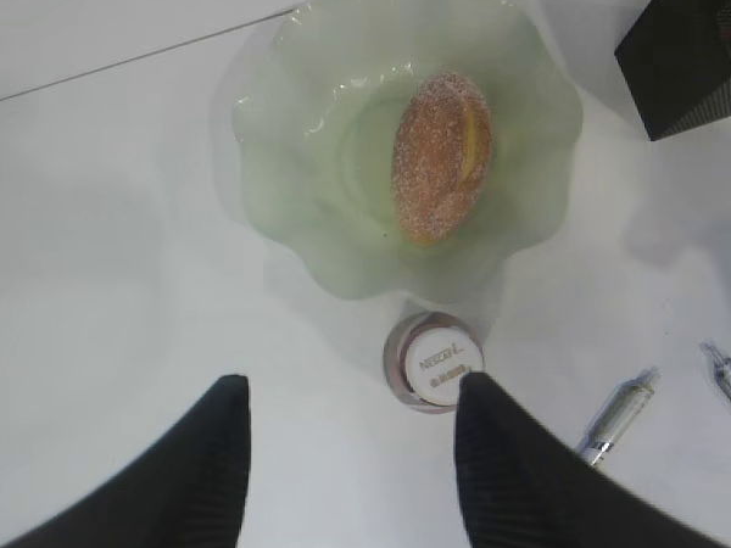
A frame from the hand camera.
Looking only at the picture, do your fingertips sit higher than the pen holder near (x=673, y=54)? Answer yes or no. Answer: No
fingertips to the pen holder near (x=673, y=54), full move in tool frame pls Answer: Right by 19.3 centimeters / up by 5.7 centimeters / forward by 28.0 centimeters
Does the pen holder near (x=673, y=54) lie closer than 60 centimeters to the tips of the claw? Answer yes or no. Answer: Yes
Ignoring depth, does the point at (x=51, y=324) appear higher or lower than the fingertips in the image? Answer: Higher
